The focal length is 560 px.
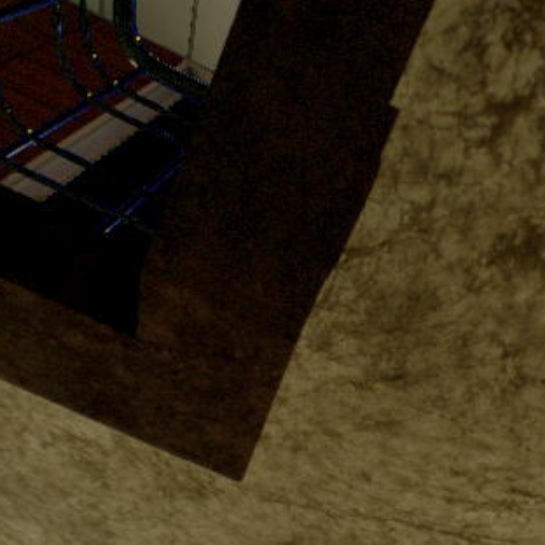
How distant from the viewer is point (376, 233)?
810mm

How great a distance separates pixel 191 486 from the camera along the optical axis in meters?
1.24

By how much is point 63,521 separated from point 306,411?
3.59 feet

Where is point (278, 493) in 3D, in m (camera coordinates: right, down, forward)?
(0.01, 0.47, 1.12)

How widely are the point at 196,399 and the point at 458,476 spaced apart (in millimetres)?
488

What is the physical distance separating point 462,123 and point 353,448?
1.80 ft

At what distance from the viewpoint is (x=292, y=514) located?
3.79ft

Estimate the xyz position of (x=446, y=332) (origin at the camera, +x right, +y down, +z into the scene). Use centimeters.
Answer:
(26, 9, 80)

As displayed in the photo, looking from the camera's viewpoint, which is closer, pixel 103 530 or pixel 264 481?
pixel 264 481

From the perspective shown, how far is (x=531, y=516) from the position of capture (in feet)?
2.85

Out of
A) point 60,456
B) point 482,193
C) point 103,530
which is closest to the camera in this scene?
point 482,193

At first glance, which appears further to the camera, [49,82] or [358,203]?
[49,82]

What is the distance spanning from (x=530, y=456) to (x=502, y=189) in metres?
0.41

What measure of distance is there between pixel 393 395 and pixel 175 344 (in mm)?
373

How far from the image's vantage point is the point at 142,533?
1504mm

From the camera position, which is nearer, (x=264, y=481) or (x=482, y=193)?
(x=482, y=193)

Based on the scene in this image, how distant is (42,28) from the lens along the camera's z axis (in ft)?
20.7

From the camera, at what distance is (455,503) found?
3.05 ft

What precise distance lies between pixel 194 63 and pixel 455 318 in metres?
6.33

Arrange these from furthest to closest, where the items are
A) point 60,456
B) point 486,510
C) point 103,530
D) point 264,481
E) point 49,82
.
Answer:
point 49,82
point 103,530
point 60,456
point 264,481
point 486,510

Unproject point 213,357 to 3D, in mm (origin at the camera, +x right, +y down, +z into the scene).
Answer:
(-92, 145, 936)

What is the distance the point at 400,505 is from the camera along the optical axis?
0.99 meters

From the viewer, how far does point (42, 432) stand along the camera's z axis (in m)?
1.33
